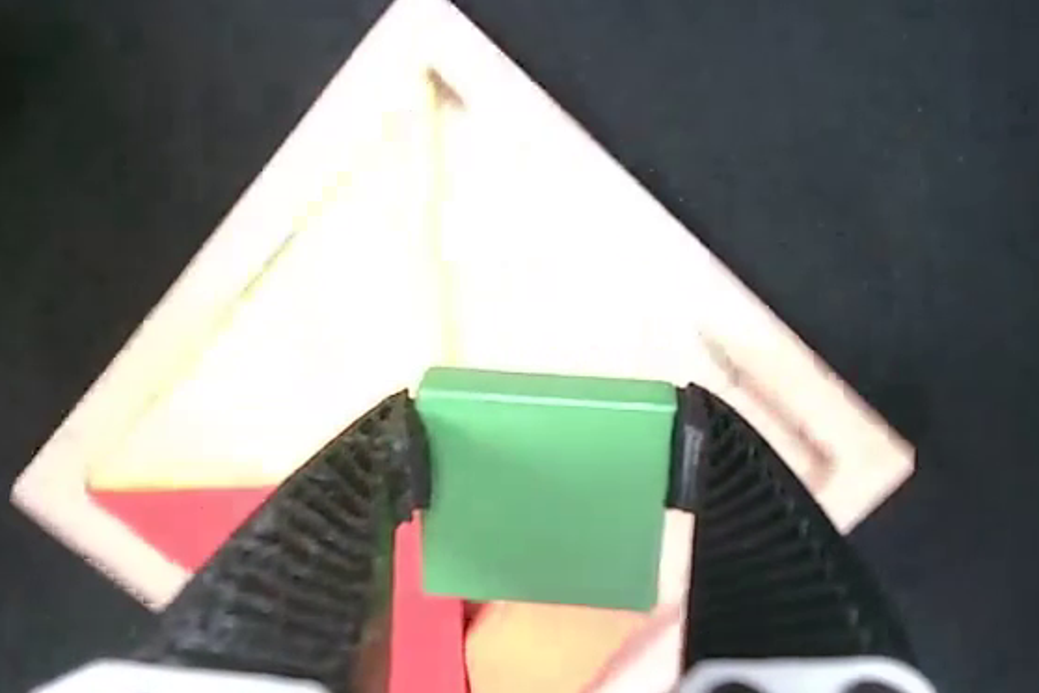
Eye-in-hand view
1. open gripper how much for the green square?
roughly 3.5 cm
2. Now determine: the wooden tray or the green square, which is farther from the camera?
That's the wooden tray.
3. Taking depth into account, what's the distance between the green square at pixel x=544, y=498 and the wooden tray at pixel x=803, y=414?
I get 5.9 cm.
